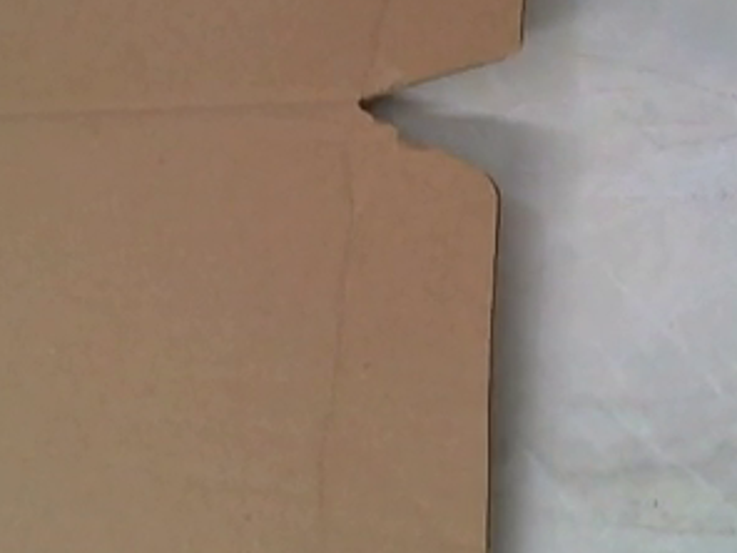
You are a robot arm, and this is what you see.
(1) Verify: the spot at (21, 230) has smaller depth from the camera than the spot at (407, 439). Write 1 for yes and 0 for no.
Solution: 0
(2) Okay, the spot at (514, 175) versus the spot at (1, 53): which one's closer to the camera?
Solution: The spot at (514, 175).
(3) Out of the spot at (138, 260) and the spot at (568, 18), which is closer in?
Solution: The spot at (568, 18).
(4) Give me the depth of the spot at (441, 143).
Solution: 259 millimeters.
